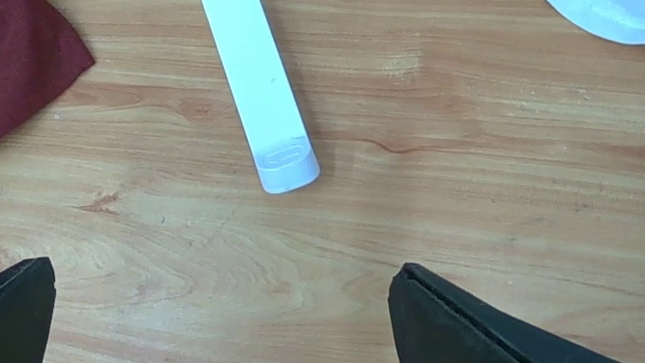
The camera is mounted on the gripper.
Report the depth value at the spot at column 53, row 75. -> The depth is 34.5 centimetres.
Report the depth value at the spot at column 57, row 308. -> The depth is 32.7 centimetres.
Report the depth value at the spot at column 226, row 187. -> The depth is 33.3 centimetres.
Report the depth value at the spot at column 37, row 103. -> The depth is 34.5 centimetres.
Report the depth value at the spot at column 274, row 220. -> The depth is 32.8 centimetres.
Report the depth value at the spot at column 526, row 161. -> The depth is 32.6 centimetres.
